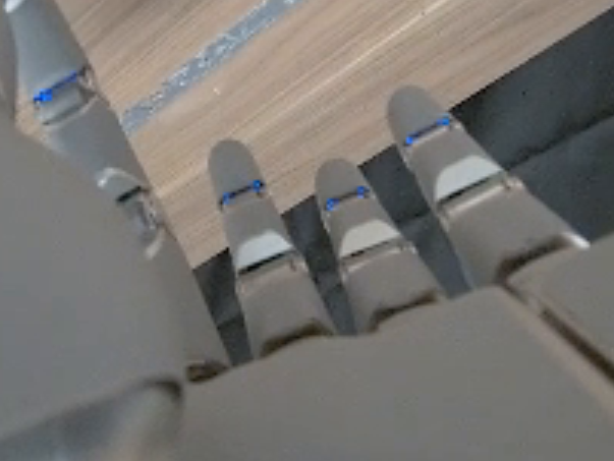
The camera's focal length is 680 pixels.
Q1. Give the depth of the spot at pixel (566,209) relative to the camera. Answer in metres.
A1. approx. 0.502 m

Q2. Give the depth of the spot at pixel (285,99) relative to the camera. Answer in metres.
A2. approx. 0.379 m

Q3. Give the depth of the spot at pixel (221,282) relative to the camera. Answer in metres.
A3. approx. 0.590 m

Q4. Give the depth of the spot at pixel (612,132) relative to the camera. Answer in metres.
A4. approx. 0.500 m

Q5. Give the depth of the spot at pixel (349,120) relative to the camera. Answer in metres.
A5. approx. 0.455 m

